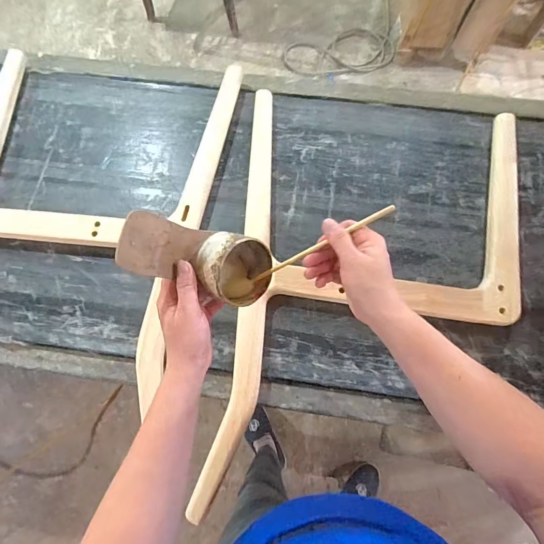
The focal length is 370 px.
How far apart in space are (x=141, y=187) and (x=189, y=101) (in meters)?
0.22

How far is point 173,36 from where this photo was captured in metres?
1.77

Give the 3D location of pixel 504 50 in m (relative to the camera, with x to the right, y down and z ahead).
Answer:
(1.057, -1.008, 1.659)

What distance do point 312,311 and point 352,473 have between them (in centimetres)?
83.2

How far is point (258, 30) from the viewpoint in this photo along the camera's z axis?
5.683 ft

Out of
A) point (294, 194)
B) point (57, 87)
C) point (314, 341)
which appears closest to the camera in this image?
point (314, 341)

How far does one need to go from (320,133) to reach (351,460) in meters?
1.03

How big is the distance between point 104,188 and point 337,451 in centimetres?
106.9

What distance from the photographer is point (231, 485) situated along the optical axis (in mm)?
1174

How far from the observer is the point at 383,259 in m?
0.38

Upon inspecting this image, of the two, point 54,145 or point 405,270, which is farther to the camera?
point 54,145

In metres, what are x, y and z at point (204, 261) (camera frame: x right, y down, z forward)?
(-0.074, -0.011, 0.396)

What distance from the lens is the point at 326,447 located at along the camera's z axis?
4.030 ft

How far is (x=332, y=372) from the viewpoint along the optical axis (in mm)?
616

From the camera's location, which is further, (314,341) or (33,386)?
(33,386)

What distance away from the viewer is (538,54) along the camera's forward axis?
160.2cm

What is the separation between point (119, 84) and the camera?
2.637ft

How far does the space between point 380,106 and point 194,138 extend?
40.4 cm

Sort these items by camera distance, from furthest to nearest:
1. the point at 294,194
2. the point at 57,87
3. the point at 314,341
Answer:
the point at 57,87
the point at 294,194
the point at 314,341

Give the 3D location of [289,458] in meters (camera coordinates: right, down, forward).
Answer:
(0.059, 0.619, 1.214)

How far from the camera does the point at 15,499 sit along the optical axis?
117.0 centimetres

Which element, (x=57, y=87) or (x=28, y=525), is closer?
(x=57, y=87)

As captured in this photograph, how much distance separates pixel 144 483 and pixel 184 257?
223 mm
